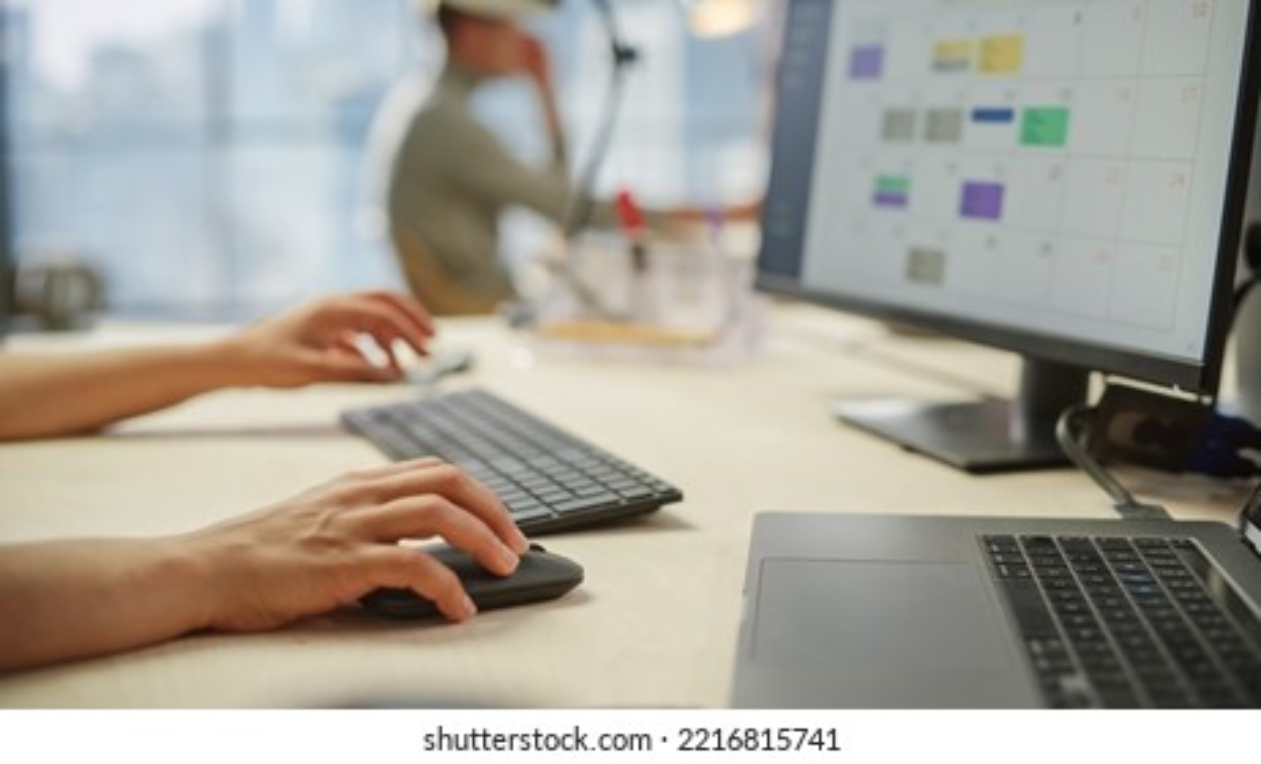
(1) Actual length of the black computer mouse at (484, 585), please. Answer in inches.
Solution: ~4.2 inches
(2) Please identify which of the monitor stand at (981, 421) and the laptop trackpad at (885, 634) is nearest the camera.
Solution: The laptop trackpad
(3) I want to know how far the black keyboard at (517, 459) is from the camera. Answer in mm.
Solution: ~1203 millimetres
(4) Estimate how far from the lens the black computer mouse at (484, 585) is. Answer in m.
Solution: ~0.982 metres
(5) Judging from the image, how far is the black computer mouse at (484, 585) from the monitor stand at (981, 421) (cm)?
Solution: ~49.8 centimetres
